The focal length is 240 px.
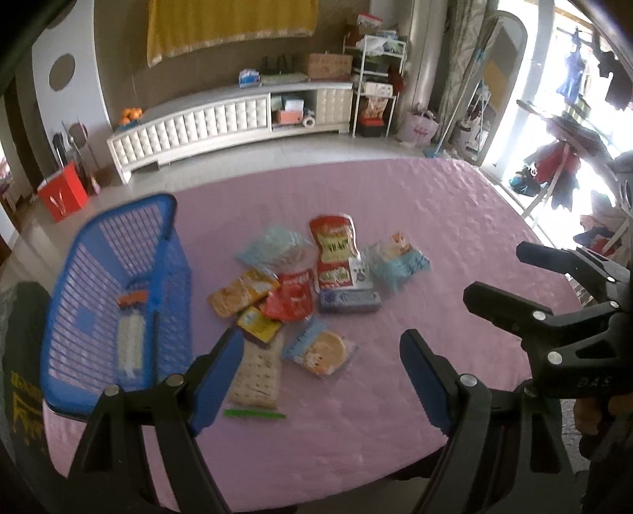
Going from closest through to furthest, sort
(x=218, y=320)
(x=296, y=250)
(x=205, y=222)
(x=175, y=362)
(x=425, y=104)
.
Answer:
(x=175, y=362) → (x=218, y=320) → (x=296, y=250) → (x=205, y=222) → (x=425, y=104)

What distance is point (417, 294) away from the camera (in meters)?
0.341

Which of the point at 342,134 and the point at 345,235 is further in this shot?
the point at 342,134

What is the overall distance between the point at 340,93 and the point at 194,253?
161.2 cm

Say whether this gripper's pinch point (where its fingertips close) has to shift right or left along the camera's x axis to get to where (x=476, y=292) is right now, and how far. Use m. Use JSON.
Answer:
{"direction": "right", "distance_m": 0.083}

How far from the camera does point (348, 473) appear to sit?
19.2 centimetres

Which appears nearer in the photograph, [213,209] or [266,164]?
[213,209]

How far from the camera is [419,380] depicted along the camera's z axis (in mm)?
86

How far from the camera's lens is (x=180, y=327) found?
0.242m

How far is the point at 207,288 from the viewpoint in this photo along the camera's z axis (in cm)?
32.7

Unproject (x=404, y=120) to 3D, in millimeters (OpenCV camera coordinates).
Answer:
(660, -1142, 1588)

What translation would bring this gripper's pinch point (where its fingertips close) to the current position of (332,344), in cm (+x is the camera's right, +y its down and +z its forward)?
(1.4, 5.7, 14.0)

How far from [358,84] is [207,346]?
178.2cm

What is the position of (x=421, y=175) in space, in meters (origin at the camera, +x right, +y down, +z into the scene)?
(0.254, -0.228, 0.546)

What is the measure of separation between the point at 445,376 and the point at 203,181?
58.47 inches

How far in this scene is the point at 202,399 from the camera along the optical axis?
6.6 centimetres

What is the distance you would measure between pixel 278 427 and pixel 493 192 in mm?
750

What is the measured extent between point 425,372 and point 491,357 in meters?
0.305

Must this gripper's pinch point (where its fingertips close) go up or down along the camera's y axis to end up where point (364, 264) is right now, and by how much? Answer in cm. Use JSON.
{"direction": "up", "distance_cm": 3.7}

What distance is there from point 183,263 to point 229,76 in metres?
1.764

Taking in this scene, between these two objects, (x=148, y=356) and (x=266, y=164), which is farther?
(x=266, y=164)

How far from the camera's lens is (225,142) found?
141.1 cm

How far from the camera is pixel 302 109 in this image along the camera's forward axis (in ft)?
4.787

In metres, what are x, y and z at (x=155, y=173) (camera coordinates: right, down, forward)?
(-1.148, -0.640, 1.318)

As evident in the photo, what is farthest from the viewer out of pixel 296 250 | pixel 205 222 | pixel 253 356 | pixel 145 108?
pixel 145 108

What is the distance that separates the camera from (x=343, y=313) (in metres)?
0.316

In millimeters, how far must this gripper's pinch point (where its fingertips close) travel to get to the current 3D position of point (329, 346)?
149
